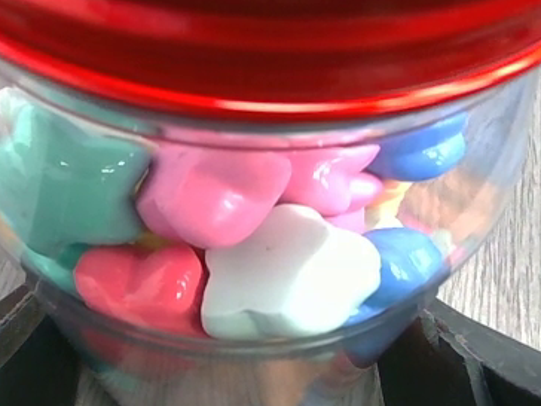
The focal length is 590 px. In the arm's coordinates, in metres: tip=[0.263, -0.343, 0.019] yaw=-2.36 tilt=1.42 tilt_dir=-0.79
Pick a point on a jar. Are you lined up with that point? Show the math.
Jar: at (240, 73)
Going straight down, the gripper lands at: (230, 293)
Error right in the image ≈ 0.001 m
Error up in the image ≈ -0.025 m, after correcting for the viewing angle (in raw pixels, the point is above the landing spot)
Image right, in the arm's axes = (cos(yaw), sin(yaw)) = (cos(-2.36), sin(-2.36)) = (-0.710, -0.704)
Image up, in the arm's axes = (-sin(yaw), cos(yaw)) = (0.704, -0.710)
Move = error right * image right + error up * image up = 0.001 * (-0.710, -0.704) + (-0.025) * (0.704, -0.710) = (-0.018, 0.017) m
New position = tip + move = (0.263, -0.343) + (-0.018, 0.017) = (0.245, -0.326) m
Length of the move = sqrt((-0.018)^2 + 0.017^2) = 0.025 m
Lined up (within 0.02 m)? 0.025 >= 0.02, so no
